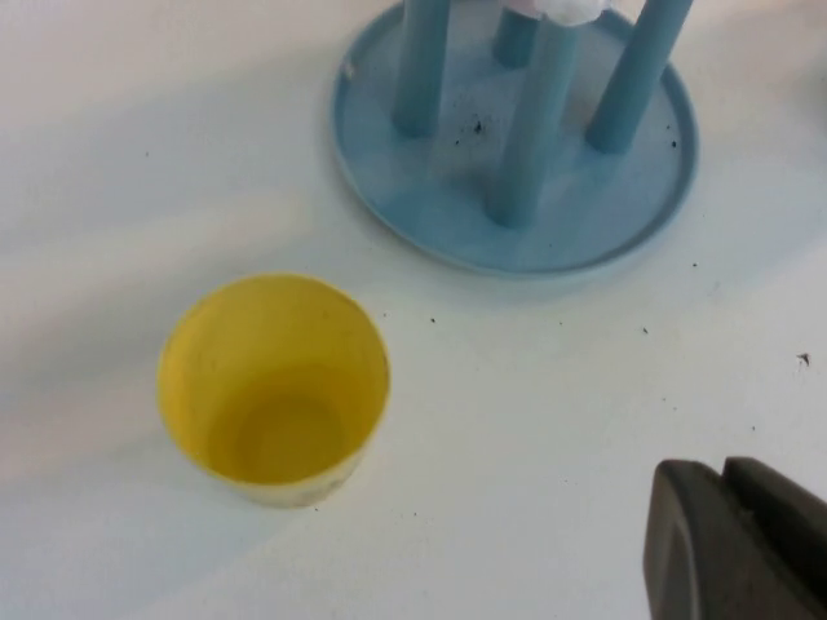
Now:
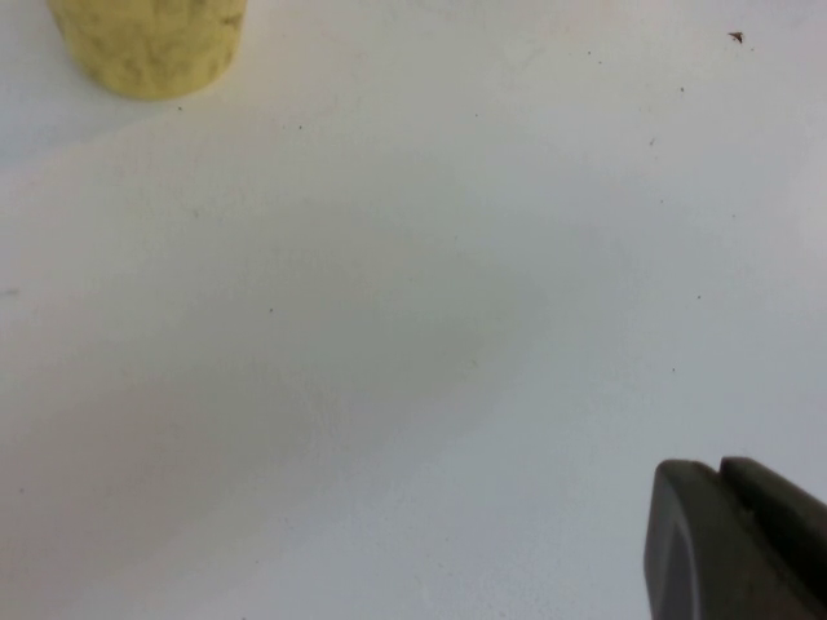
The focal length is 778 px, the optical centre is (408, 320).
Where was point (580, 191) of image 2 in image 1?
hidden
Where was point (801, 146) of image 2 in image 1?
out of view
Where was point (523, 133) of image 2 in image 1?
[603, 483]
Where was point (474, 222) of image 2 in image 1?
[566, 585]
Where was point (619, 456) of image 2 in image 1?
out of view
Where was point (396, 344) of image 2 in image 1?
out of view
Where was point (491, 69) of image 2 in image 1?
[570, 417]
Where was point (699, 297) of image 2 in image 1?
out of view
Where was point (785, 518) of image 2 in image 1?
on the gripper
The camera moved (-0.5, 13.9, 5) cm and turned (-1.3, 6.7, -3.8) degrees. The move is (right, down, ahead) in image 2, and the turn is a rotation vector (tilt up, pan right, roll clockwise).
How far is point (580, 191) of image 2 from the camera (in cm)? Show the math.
Same point in image 1: hidden, so can't triangulate
Estimated depth ≈ 29.1 cm
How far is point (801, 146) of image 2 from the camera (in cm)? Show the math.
Same point in image 1: out of view, so can't triangulate
Estimated depth ≈ 31.9 cm
